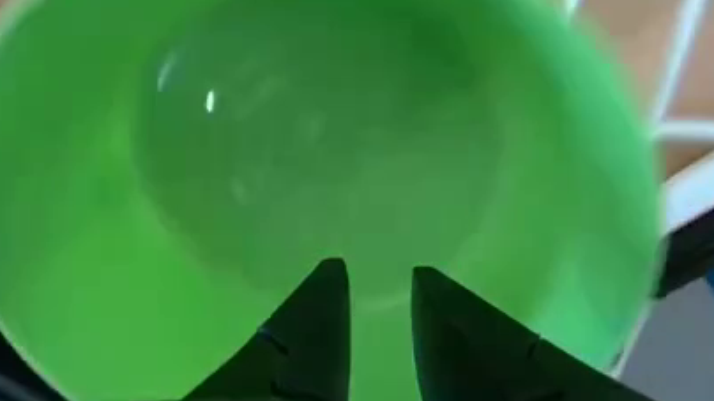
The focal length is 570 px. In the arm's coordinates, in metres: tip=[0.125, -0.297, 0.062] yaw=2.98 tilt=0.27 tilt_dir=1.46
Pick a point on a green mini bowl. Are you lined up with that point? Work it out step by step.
Green mini bowl: pixel (290, 184)
Where the gripper would land: (371, 174)
Gap right in the image: about -0.020 m
Gap up in the image: about -0.004 m
Image right, in the arm's axes = (cos(yaw), sin(yaw)) = (cos(2.98), sin(2.98)) = (-0.987, 0.161)
Image up, in the arm's axes = (-sin(yaw), cos(yaw)) = (-0.161, -0.987)
Move = gap right * image right + gap up * image up = -0.020 * (-0.987, 0.161) + (-0.004) * (-0.161, -0.987) = (0.020, 0.001) m
Target = tip + move = (0.125, -0.297) + (0.020, 0.001) = (0.145, -0.296) m
Distance to move = sqrt(0.020^2 + 0.001^2) = 0.02002 m
Lined up (within 0.02 m)? 0.02002 >= 0.02, so no
